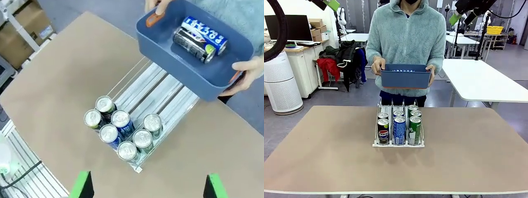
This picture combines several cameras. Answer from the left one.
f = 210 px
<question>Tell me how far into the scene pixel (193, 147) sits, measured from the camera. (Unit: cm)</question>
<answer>65.8</answer>
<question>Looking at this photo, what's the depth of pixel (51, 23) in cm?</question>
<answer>215.0</answer>
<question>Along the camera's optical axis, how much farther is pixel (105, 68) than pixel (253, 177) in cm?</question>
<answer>22.1</answer>
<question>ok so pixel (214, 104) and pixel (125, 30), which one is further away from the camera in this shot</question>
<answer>pixel (125, 30)</answer>
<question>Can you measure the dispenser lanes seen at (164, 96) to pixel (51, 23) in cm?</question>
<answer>193.7</answer>
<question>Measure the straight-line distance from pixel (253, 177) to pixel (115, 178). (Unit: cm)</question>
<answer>47.3</answer>
